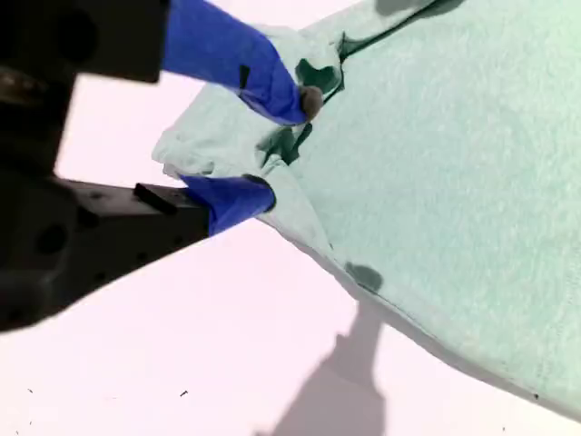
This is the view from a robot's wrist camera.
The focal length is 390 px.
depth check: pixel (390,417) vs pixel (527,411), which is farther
Pixel (390,417)
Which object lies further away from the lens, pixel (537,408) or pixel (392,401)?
Pixel (392,401)
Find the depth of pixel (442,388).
Roughly 14.9 cm
